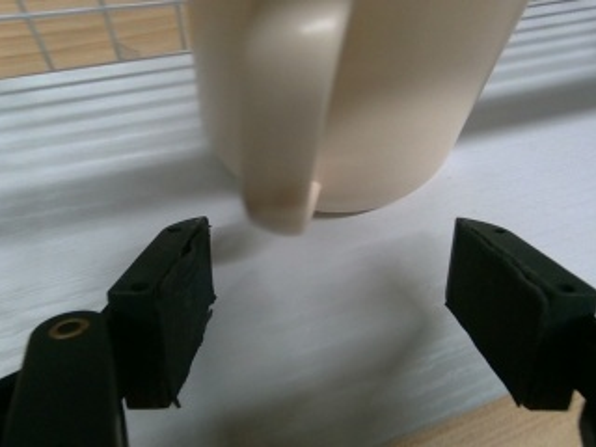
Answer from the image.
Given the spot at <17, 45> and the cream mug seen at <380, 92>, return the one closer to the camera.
the cream mug seen at <380, 92>
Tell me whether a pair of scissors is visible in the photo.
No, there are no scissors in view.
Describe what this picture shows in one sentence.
A cream mug with its handle facing the camera stands on a pale, flat surface between two black gripper fingers, with a wire grid and some wood visible at the edges.
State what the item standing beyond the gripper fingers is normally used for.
It is normally used for drinking beverages such as coffee or tea.
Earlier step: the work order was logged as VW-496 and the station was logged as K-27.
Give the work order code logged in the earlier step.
The work order code was VW-496.
